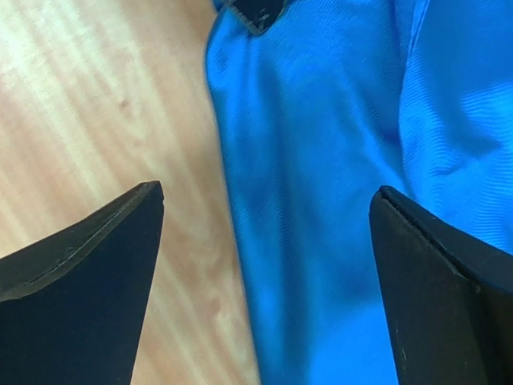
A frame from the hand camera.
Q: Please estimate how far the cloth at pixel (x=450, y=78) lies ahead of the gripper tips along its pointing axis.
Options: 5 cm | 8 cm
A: 8 cm
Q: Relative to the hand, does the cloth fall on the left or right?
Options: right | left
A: right
